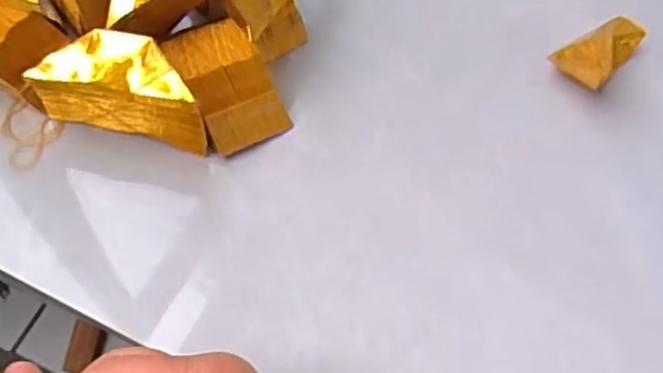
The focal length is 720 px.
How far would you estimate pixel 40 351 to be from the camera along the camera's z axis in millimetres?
542

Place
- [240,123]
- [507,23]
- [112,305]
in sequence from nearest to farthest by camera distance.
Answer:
1. [112,305]
2. [240,123]
3. [507,23]

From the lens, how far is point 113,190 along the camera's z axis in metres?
0.37

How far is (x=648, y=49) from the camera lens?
445 millimetres

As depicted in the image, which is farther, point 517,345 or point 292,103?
point 292,103

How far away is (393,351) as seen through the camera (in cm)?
34.0

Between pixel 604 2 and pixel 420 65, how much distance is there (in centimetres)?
13.0

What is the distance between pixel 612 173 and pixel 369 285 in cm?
15.1

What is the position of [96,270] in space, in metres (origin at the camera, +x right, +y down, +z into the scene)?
(-0.116, 0.041, 0.344)

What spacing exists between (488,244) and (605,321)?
0.210 feet

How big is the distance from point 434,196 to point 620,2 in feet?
0.62

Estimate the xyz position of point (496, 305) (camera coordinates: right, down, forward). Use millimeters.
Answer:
(76, 57, 356)

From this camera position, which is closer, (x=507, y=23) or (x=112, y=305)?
(x=112, y=305)

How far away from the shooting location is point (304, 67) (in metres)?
0.42

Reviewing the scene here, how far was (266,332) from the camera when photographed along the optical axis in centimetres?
33.8

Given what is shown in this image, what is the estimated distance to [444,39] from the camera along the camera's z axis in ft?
1.44

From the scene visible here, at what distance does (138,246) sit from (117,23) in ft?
0.38

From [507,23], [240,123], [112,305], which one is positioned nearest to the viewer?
[112,305]

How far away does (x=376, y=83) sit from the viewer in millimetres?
415

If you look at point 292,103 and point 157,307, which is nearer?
point 157,307

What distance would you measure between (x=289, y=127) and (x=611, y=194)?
173 millimetres

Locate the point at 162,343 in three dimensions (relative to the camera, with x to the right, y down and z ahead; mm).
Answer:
(-79, 73, 327)

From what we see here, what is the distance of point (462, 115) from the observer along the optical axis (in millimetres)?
408
